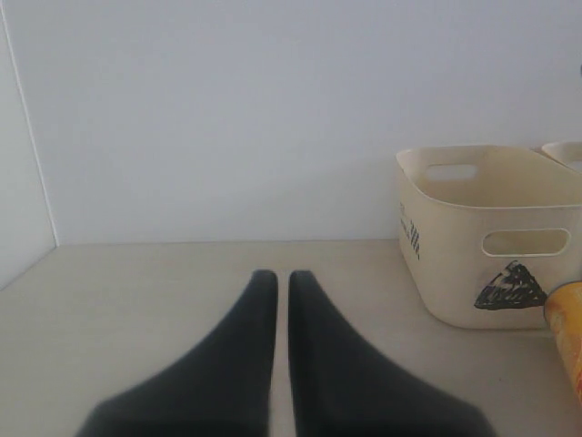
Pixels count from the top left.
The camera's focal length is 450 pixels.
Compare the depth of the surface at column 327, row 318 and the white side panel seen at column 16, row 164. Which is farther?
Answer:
the white side panel seen at column 16, row 164
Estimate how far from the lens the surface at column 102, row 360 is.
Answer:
approximately 34.9cm
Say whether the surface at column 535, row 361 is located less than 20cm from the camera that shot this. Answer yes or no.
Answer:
no
